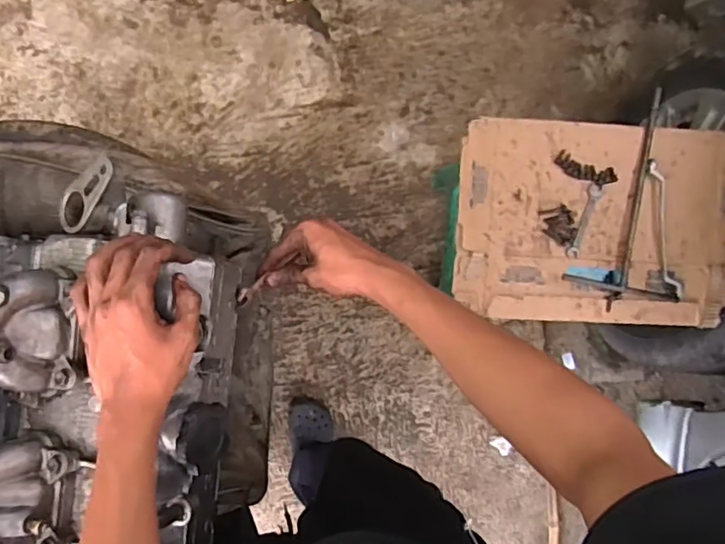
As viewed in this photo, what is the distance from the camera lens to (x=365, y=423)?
4.241ft

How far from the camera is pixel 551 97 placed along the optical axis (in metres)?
1.344

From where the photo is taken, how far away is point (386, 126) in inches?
52.02

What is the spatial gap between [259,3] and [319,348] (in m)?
0.739

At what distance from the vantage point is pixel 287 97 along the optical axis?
1286mm

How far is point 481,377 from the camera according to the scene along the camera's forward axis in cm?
45.2

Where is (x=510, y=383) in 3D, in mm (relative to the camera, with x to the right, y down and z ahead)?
(109, 86, 435)

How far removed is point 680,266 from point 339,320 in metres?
0.662

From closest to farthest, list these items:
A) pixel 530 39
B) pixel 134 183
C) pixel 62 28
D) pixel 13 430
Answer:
pixel 13 430 < pixel 134 183 < pixel 62 28 < pixel 530 39

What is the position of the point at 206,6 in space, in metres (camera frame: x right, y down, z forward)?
(-0.336, -0.545, 1.265)

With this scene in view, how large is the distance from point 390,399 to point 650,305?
1.962 feet

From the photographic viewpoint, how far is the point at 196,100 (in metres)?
1.260

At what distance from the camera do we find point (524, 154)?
88.6 cm

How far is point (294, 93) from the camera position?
128.8 cm

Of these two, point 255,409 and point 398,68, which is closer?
point 255,409

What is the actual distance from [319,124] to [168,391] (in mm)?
971

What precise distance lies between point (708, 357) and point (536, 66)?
2.355 ft

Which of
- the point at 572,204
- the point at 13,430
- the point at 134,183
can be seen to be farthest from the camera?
the point at 572,204

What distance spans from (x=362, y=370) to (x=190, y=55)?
0.772m

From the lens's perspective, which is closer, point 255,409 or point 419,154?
point 255,409

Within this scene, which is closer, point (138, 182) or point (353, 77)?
point (138, 182)

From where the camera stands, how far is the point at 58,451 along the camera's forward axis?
0.446m

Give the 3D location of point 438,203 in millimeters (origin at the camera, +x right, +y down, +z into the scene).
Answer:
(163, -144, 1353)
